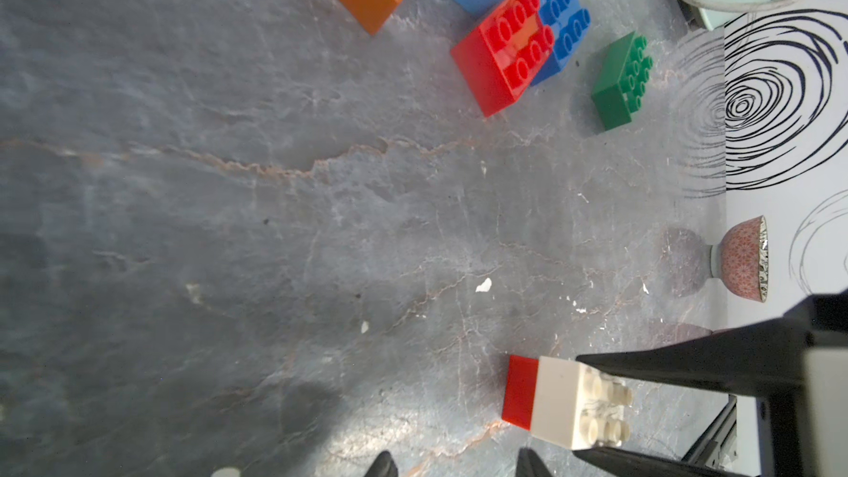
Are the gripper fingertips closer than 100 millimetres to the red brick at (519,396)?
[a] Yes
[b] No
[a]

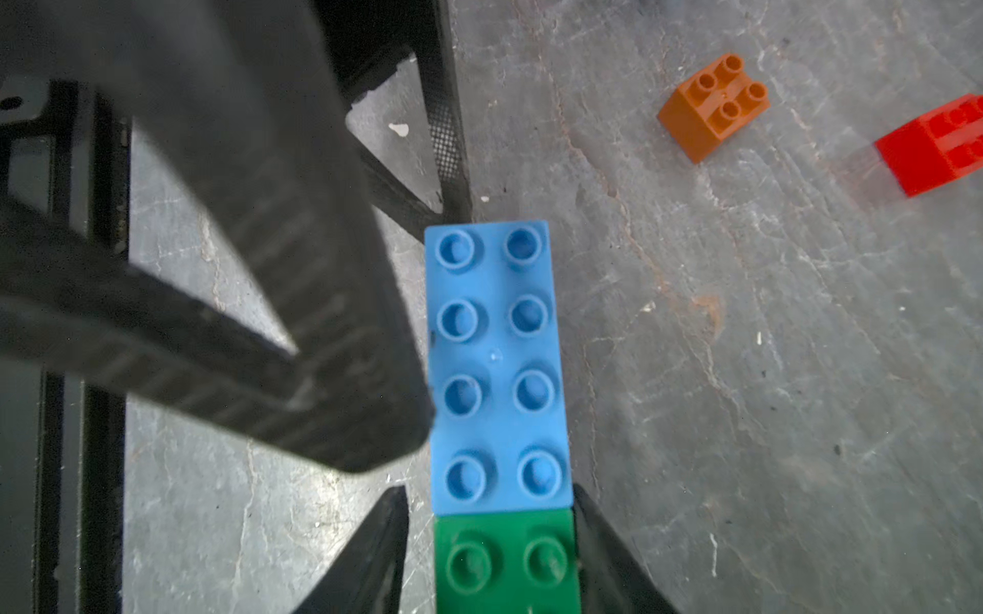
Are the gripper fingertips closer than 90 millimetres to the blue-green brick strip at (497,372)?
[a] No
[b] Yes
[b]

